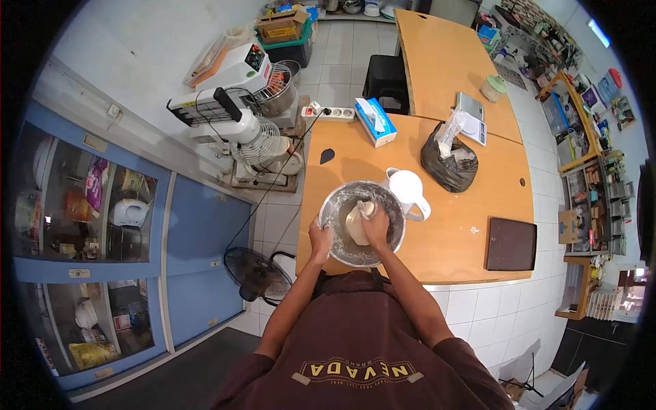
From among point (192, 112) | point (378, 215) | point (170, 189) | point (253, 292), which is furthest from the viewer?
point (253, 292)

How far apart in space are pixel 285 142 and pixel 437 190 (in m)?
0.916

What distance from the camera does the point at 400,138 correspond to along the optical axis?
2.713ft

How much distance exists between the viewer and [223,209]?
1.155m

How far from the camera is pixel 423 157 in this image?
0.785m

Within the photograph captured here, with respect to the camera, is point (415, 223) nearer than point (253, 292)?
Yes

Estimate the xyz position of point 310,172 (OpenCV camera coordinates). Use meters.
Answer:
(-0.090, -0.165, 0.845)

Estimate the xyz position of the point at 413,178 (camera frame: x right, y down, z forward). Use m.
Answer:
(0.242, -0.102, 0.594)

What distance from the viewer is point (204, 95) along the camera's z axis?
72.6cm

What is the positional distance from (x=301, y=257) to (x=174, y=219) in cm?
58.6

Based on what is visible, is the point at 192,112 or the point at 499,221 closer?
the point at 499,221

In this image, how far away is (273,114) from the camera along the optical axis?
144.9 cm

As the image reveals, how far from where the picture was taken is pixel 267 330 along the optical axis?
15.46 inches

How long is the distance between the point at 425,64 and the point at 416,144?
1.836 feet

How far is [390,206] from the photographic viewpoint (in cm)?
61.7

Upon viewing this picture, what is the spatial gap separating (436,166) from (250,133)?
919mm

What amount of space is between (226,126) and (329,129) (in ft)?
1.810

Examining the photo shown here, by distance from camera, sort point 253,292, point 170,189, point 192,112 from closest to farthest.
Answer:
point 170,189
point 192,112
point 253,292

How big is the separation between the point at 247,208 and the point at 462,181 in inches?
54.26

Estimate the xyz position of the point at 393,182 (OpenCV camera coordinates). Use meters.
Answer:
(0.181, -0.089, 0.599)

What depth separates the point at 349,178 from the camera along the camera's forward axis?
2.733 ft

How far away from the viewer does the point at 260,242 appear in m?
1.547

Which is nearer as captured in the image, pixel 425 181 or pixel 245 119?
pixel 425 181
